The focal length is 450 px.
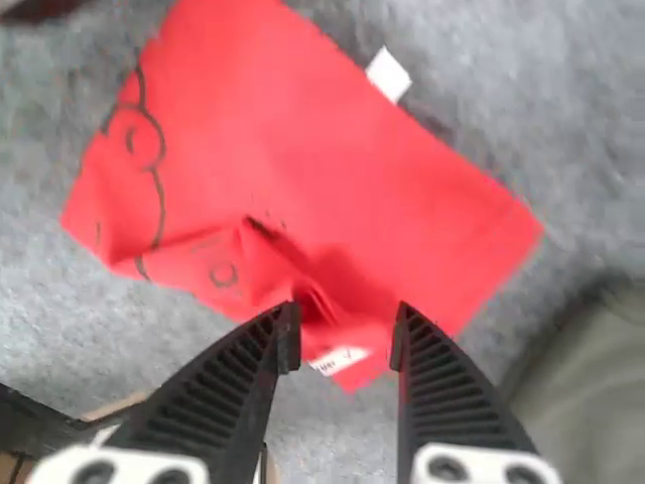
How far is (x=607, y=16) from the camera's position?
0.624ft

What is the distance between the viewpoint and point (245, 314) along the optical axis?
0.228m

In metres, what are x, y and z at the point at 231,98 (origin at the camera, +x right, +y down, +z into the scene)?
(-0.041, -0.059, 0.187)

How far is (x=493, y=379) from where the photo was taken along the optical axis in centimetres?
26.1

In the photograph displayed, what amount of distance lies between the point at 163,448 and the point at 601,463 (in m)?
0.267

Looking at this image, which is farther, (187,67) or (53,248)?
(53,248)

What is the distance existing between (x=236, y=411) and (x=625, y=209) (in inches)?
8.46

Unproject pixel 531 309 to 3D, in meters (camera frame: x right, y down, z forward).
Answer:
(0.106, 0.035, 0.243)

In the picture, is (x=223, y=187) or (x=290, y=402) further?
(x=290, y=402)

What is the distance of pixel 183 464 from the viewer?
0.073 meters

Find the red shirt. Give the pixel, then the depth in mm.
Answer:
(303, 171), 203 mm

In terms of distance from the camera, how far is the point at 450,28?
0.191 m

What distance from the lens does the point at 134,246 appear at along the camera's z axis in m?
0.209

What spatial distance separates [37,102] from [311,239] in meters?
0.134

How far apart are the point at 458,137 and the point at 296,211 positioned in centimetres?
8.1

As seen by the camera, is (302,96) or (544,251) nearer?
(302,96)

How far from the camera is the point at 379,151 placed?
0.658 ft

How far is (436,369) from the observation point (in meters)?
0.102
